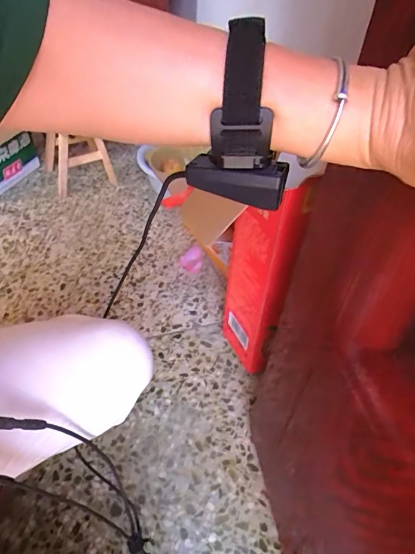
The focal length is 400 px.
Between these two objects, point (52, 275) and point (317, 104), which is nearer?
point (317, 104)

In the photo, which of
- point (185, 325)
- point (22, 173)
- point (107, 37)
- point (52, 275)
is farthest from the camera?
point (22, 173)

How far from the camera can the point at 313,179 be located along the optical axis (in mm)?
522

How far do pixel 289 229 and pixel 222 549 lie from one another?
509 mm

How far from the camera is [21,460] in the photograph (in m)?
0.413

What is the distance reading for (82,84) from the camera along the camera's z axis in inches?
8.76

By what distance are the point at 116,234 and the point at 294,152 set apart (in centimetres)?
98.2

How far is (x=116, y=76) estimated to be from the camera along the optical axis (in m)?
0.223

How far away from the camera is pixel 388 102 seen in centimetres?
22.9

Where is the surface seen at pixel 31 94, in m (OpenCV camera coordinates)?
(-0.099, -0.102, 0.221)

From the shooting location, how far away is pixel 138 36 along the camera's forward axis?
0.227 meters

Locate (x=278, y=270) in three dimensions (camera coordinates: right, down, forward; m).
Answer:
(0.118, -0.009, 0.682)

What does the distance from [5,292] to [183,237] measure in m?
0.509

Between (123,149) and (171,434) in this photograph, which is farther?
(123,149)

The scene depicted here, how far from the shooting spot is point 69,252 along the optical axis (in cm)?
110.1

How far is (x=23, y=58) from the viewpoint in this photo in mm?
206

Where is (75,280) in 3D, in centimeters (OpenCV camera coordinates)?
(-35.1, 1.1, 102.5)

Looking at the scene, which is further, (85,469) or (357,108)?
(85,469)

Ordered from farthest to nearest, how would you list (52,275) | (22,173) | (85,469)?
(22,173), (52,275), (85,469)

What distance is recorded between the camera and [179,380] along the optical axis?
82.3 cm

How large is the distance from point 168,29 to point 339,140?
0.116 metres

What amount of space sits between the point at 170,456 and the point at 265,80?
2.148ft

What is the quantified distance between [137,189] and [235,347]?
724 mm
